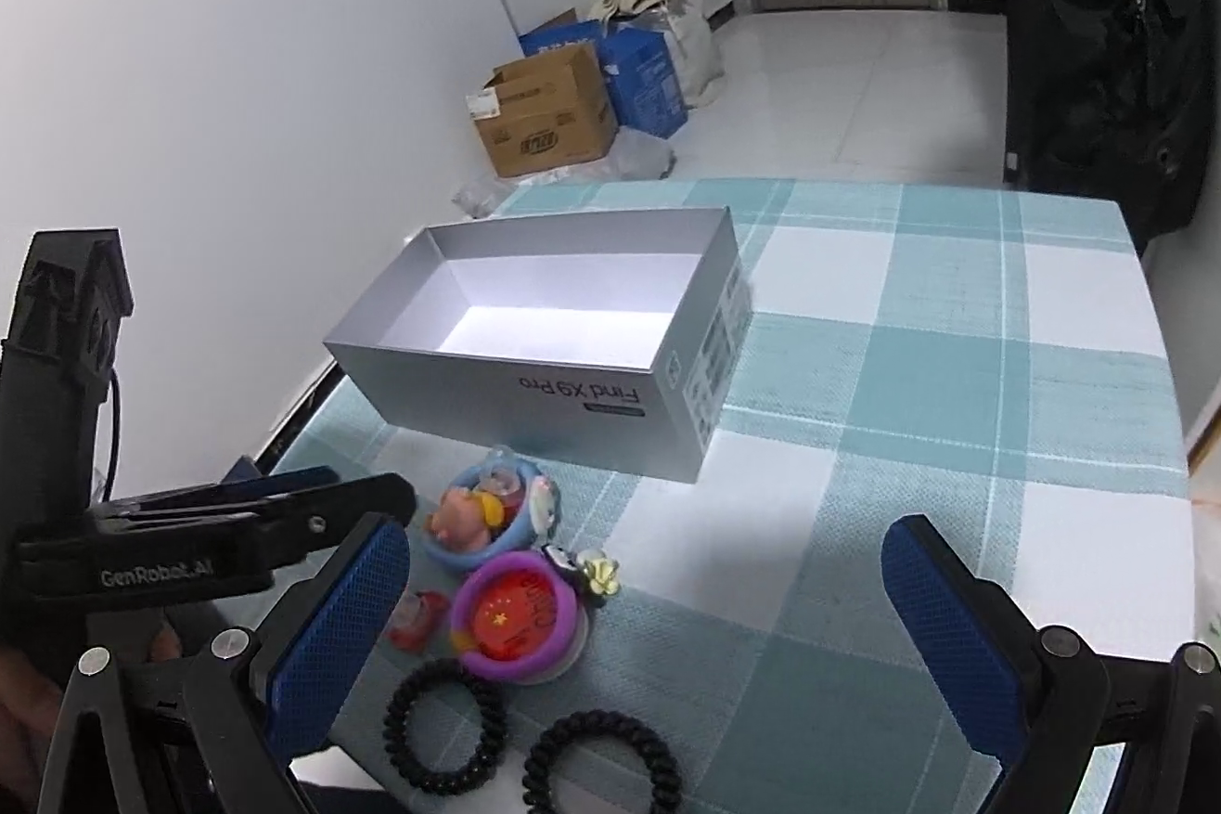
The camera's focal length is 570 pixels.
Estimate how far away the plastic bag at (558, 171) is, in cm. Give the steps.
Actual span ≈ 51.3 cm
Edges: (453, 195), (672, 146)
Apparent span = √((672 − 453)² + (195 − 146)²) = 224 px
Distance = focal length × actual span ÷ apparent span = 570 × 51.3 ÷ 224 = 130.5 cm
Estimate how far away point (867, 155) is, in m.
1.153
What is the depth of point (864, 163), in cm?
113.4
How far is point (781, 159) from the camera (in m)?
1.228
